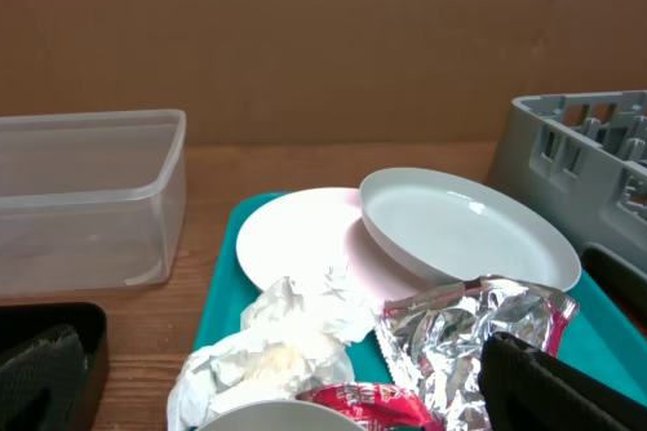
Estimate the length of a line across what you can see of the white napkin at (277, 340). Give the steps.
True size ~ 11.7 cm
Edge pixels: (182, 369), (372, 313)
Apparent size = sqrt((372 - 182)**2 + (369 - 313)**2) = 198 px
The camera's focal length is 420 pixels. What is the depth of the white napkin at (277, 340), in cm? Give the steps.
Depth = focal length * true size / apparent size = 420 * 11.7 / 198 = 24.8 cm
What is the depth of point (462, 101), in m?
0.596
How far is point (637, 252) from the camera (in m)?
0.314
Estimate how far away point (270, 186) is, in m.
0.512
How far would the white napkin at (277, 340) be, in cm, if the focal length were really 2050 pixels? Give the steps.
Depth = focal length * true size / apparent size = 2050 * 11.7 / 198 = 121.1 cm
